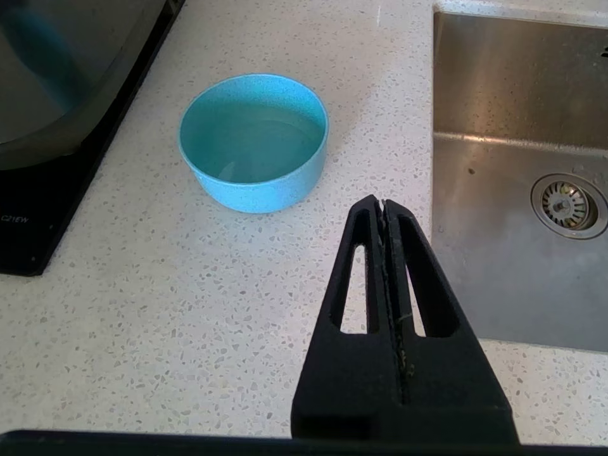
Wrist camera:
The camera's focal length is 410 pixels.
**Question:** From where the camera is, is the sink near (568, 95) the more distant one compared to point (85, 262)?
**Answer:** yes

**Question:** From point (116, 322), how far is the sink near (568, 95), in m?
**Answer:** about 0.514 m

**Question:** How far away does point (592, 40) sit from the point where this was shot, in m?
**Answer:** about 0.399 m

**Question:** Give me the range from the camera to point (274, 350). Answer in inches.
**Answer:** about 10.6 in

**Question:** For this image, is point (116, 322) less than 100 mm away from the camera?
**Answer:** no

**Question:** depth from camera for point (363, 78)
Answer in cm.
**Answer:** about 38.3 cm

